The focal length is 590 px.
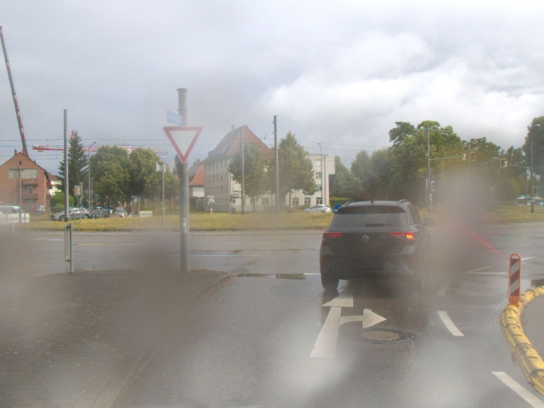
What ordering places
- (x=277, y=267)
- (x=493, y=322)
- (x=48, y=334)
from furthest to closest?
(x=277, y=267) > (x=493, y=322) > (x=48, y=334)

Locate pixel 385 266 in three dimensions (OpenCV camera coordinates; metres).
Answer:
(1.82, 0.96, 9.47)

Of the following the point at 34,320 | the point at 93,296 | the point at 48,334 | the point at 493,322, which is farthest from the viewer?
the point at 93,296

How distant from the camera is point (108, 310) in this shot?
7.83 metres

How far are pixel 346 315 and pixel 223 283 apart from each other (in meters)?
3.86

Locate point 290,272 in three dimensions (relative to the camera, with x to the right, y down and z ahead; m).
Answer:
(0.31, 1.10, 9.87)

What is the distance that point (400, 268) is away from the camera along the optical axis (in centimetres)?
943

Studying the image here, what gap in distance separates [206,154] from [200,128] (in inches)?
20.8

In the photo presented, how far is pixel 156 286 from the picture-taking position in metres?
10.1

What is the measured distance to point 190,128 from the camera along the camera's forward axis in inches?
473

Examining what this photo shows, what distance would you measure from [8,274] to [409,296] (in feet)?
31.9

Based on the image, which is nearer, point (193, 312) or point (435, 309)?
point (193, 312)

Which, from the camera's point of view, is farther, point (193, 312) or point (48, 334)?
point (193, 312)

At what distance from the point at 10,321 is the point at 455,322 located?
5.61 meters

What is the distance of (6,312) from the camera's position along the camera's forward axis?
7.97m

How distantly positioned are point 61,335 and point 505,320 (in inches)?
230

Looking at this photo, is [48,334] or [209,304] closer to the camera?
[48,334]

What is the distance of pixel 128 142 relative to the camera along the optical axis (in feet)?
38.5

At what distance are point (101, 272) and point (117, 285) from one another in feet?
8.38

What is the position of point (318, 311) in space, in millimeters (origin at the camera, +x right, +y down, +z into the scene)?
(762, 1698, 9720)

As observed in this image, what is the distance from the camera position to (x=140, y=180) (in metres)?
11.9

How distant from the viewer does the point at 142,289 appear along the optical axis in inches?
388

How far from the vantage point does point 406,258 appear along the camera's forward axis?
945 cm
